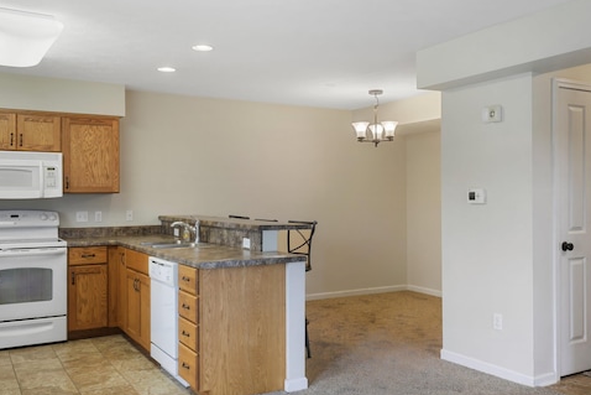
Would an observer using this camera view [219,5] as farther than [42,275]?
No

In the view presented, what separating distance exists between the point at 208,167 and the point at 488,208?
3286 millimetres

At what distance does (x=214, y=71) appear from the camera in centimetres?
503

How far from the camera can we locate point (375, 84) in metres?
5.58

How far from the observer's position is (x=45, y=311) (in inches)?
194

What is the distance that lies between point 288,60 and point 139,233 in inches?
96.8

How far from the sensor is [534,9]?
339 centimetres

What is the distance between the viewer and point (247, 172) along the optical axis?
6544 mm

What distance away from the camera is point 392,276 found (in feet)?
24.7

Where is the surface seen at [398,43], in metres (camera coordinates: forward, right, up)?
(4.15, 0.75, 1.11)

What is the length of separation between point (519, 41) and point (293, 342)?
2.40 meters

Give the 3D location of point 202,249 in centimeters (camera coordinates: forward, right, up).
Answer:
(433, -71, -39)

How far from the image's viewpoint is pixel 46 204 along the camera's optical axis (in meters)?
5.46

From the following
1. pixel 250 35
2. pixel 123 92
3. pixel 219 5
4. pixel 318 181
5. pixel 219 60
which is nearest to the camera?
pixel 219 5

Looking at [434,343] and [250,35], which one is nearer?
[250,35]

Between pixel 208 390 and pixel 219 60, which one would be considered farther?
pixel 219 60

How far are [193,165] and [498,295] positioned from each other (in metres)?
3.55

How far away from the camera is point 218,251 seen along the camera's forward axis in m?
4.12

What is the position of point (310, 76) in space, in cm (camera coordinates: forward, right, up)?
(522, 14, 111)

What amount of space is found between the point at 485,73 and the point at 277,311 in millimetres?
2110

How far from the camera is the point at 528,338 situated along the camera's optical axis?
3.75 metres

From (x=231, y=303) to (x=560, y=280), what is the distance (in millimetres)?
2254

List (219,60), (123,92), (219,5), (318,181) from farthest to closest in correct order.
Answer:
(318,181), (123,92), (219,60), (219,5)
